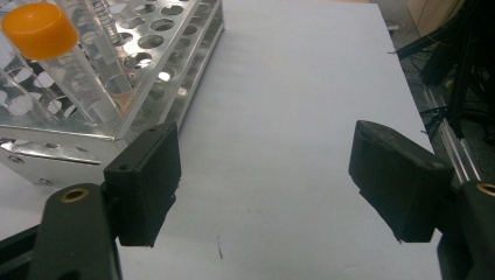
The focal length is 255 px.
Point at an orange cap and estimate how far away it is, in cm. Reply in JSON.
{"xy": [39, 30], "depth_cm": 9.0}
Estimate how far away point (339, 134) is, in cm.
22.0
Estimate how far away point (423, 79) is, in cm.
128.4
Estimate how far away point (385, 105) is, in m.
0.237
